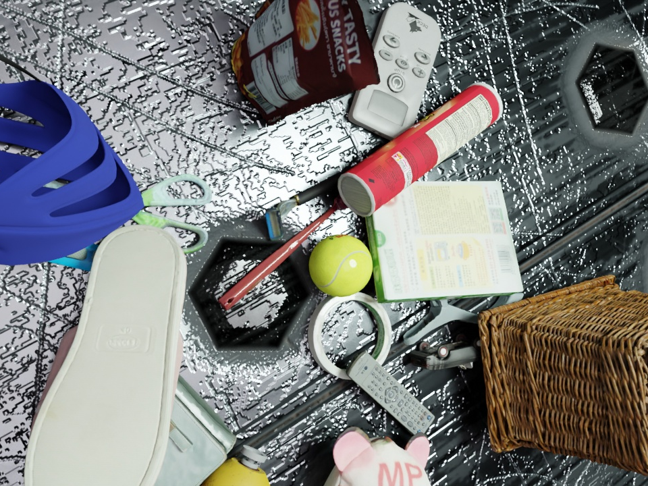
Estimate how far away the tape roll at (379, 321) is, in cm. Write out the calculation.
Edge pixels: (348, 295), (348, 379)
Physical size parallel to the image plane ≈ 9.1 cm
Size in pixels = 379 - 295 = 84 px
Focal length ≈ 620 px
Distance = focal length × physical size / size in pixels = 620 × 9.1 / 84 = 67.2 cm
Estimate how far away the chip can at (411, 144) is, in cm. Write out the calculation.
Edge pixels: (343, 203), (496, 90)
Physical size parallel to the image plane ≈ 20.5 cm
Size in pixels = √((496 - 343)² + (203 - 90)²) = 190 px
Distance = focal length × physical size / size in pixels = 620 × 20.5 / 190 = 66.9 cm
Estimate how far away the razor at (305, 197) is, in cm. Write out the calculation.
Edge pixels: (268, 237), (341, 172)
Physical size parallel to the image plane ≈ 10.4 cm
Size in pixels = √((341 - 268)² + (237 - 172)²) = 98 px
Distance = focal length × physical size / size in pixels = 620 × 10.4 / 98 = 65.8 cm
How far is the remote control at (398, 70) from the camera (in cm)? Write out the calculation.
Edge pixels: (418, 9), (376, 134)
Physical size parallel to the image plane ≈ 14.7 cm
Size in pixels = √((418 - 376)² + (134 - 9)²) = 132 px
Distance = focal length × physical size / size in pixels = 620 × 14.7 / 132 = 69.0 cm
